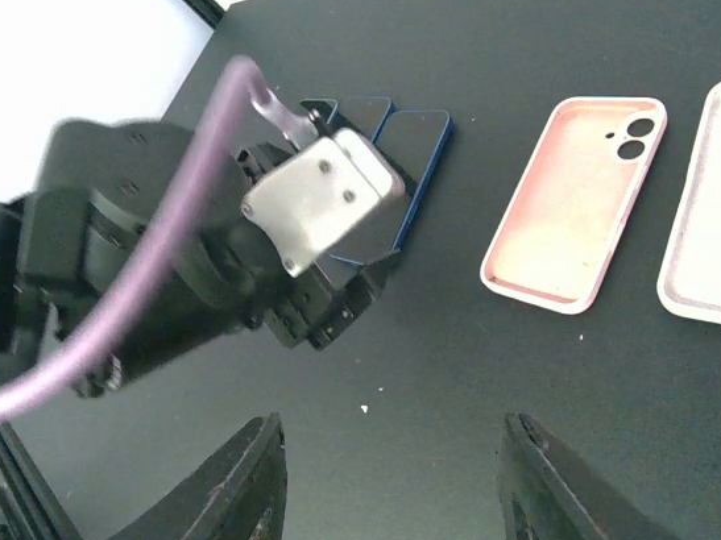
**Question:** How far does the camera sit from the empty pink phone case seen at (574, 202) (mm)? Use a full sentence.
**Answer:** In this image, the depth of the empty pink phone case seen at (574, 202) is roughly 331 mm.

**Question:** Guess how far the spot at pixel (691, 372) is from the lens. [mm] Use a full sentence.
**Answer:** The camera sees the spot at pixel (691, 372) at a depth of 256 mm.

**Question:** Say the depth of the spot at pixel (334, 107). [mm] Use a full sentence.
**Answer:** Seen from the camera, the spot at pixel (334, 107) lies at a depth of 527 mm.

